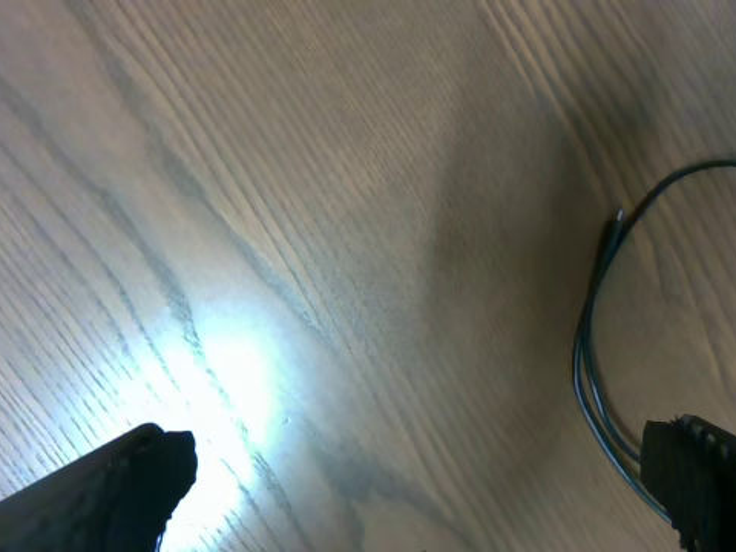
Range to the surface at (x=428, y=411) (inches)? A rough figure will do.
11 inches

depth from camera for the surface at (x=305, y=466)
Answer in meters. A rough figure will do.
0.29 meters

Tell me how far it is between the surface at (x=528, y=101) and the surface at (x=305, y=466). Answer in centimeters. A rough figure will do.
25 centimeters

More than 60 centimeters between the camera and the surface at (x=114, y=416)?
No

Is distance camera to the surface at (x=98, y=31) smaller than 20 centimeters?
No

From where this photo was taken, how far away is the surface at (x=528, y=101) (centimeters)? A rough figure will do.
29 centimeters

